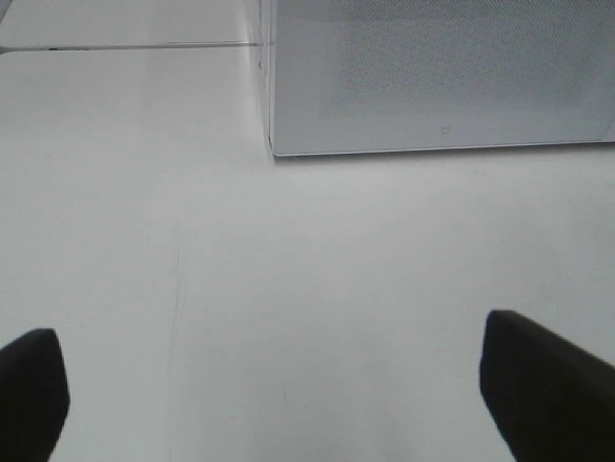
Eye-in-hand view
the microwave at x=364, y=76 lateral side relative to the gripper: right
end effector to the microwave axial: 398 mm
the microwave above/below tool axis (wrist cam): 34 mm up
